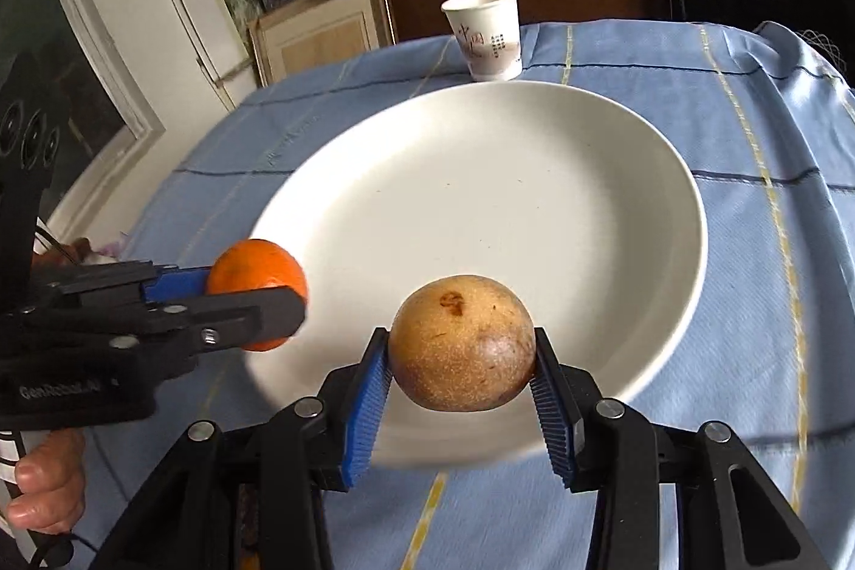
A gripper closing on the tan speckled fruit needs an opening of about 4.2 centimetres.
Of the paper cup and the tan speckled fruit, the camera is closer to the tan speckled fruit.
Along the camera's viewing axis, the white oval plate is 22.2 centimetres out.
